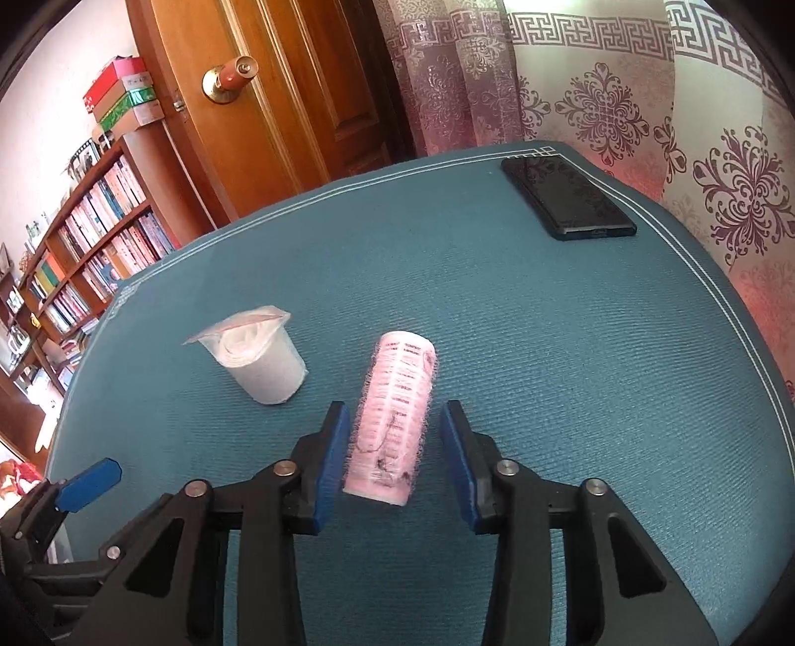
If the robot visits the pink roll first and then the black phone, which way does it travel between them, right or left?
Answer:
right
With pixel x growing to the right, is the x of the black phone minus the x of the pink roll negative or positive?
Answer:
positive
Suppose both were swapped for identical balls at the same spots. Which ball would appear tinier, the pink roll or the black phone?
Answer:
the black phone
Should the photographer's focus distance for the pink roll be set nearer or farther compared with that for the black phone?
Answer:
nearer
